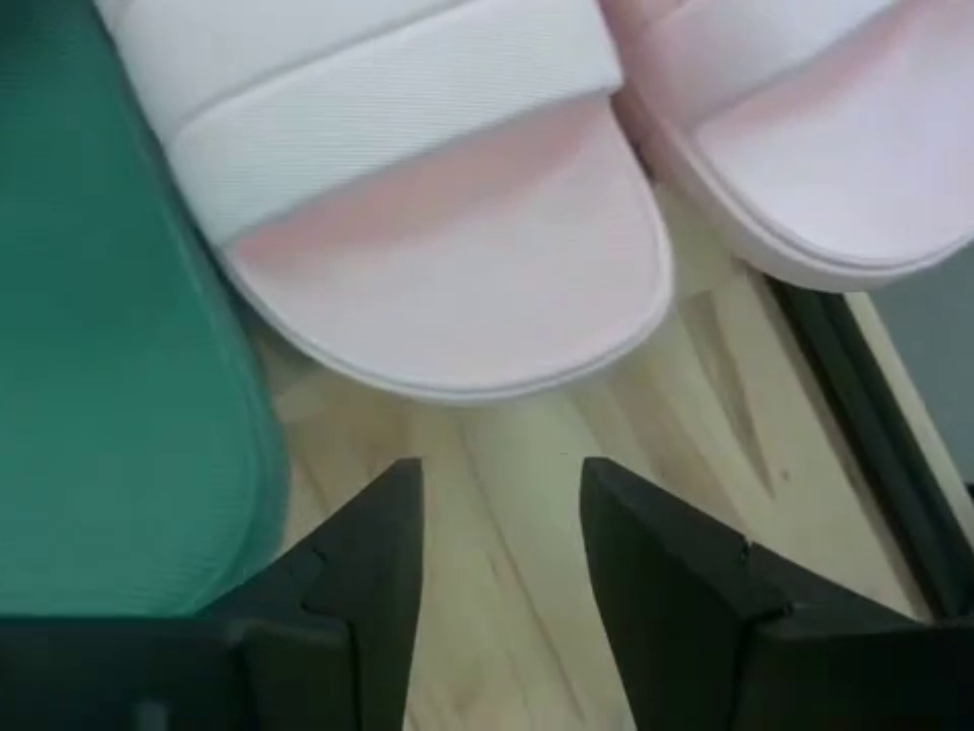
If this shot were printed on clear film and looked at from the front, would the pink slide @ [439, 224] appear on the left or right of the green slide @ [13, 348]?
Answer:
right
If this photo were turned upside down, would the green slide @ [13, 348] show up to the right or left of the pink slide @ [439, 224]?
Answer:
right
